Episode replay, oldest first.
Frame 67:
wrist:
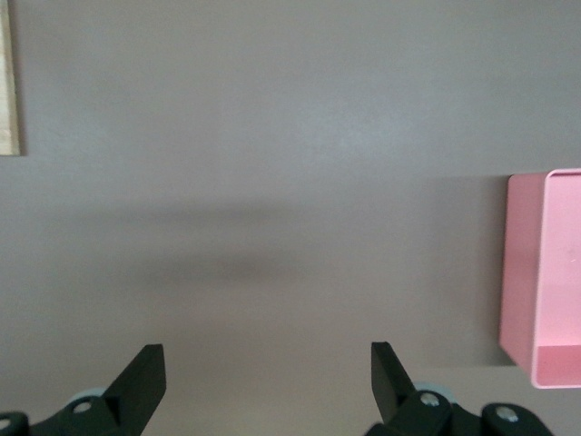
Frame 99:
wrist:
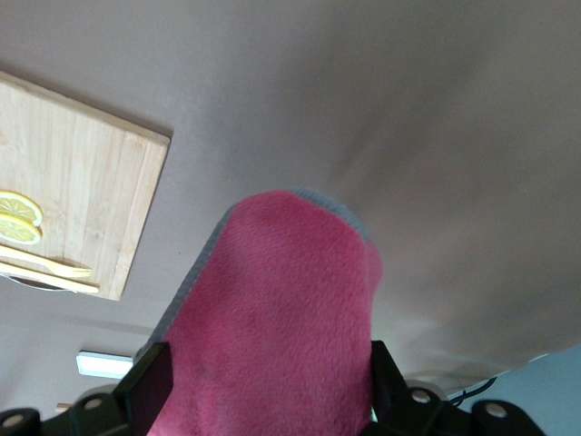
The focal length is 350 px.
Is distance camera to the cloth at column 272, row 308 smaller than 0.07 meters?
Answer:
no
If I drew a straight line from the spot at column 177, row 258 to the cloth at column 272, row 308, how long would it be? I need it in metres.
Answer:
0.390
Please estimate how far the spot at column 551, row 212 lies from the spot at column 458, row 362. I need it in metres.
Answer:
0.487
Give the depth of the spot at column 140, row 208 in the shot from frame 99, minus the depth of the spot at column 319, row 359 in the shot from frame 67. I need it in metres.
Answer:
-0.203
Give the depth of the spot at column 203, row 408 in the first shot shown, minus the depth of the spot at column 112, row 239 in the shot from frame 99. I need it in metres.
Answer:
0.180
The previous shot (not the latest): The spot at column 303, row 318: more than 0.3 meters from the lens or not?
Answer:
yes
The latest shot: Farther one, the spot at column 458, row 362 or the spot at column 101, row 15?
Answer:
spot at column 458, row 362
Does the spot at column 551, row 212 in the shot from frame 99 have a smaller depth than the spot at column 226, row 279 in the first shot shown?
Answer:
yes
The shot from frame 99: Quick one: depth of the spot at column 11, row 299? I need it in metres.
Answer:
0.582
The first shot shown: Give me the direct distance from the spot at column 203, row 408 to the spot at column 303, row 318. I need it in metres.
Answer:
0.252
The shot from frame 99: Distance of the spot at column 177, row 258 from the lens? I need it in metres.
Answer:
0.505
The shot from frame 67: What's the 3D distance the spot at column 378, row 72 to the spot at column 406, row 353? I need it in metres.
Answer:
0.478
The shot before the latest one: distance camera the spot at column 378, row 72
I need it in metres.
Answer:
0.548
